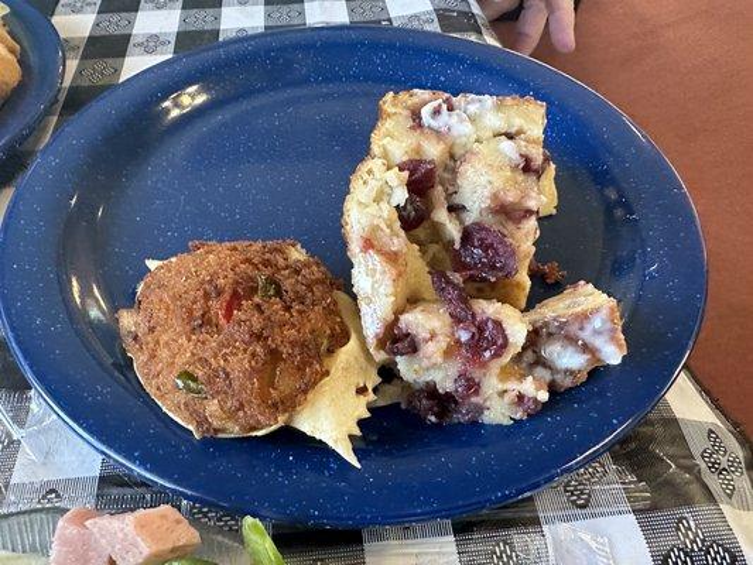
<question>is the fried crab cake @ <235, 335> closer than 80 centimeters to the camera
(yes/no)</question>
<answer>yes</answer>
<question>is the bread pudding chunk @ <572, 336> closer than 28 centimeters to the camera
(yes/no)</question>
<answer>no</answer>
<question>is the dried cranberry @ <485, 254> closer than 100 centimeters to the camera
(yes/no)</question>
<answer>yes</answer>
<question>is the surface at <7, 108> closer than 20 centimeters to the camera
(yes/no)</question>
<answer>no</answer>
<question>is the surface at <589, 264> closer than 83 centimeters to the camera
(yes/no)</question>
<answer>yes</answer>
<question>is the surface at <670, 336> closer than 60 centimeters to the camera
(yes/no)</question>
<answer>yes</answer>
